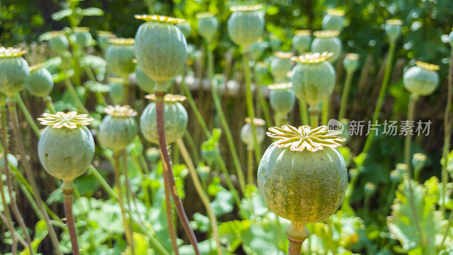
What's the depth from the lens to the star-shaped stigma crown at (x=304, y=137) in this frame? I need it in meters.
It's roughly 0.285 m from the lens.
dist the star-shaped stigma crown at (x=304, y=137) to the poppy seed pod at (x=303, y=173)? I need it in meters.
0.021 m
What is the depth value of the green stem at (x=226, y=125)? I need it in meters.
That's 0.703 m.
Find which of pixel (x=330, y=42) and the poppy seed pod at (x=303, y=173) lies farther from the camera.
It's pixel (x=330, y=42).
